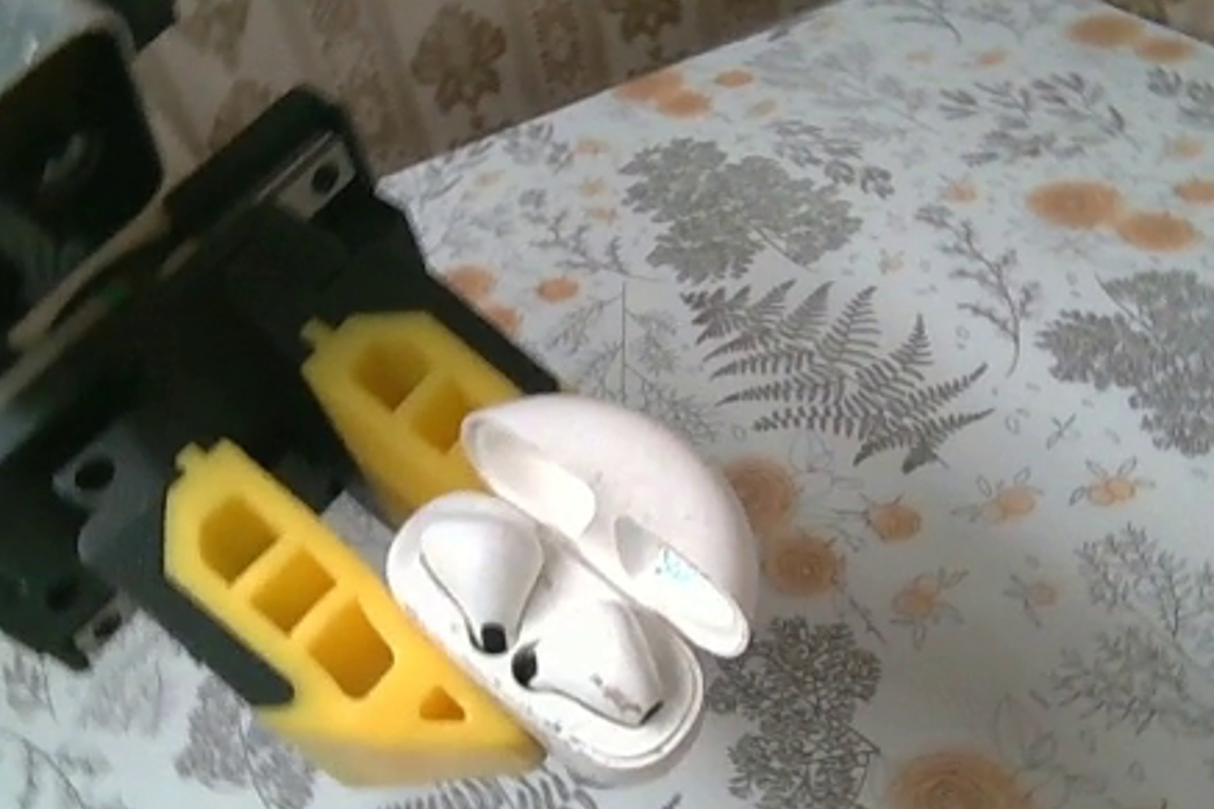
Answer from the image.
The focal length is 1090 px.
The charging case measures 0.040 m across.
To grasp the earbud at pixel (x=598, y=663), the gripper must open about 0.016 m.
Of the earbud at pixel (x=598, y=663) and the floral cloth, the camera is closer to the earbud.
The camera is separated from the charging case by 0.134 m.
